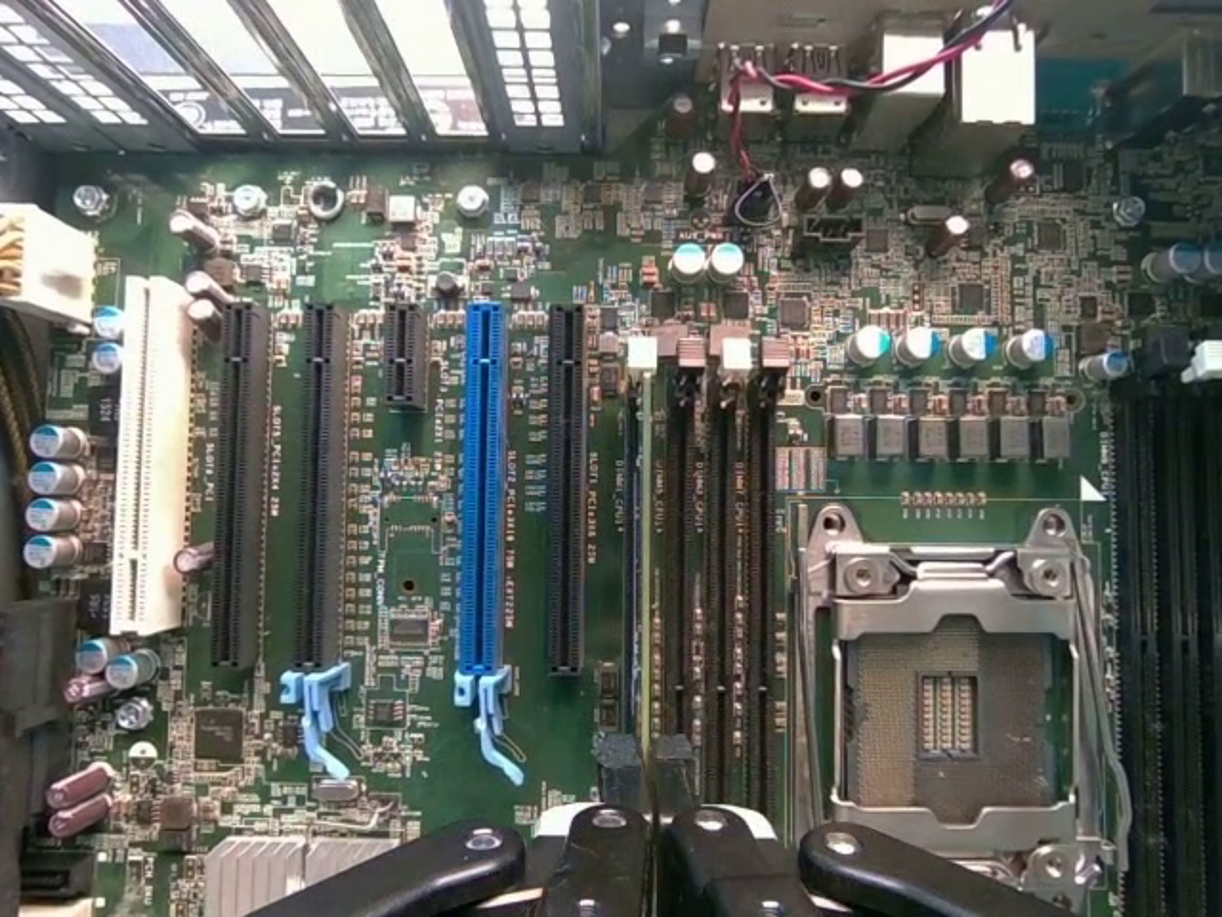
Edge to edge, the empty processor socket spans 5cm.
The ram lies at roughly 18cm from the camera.
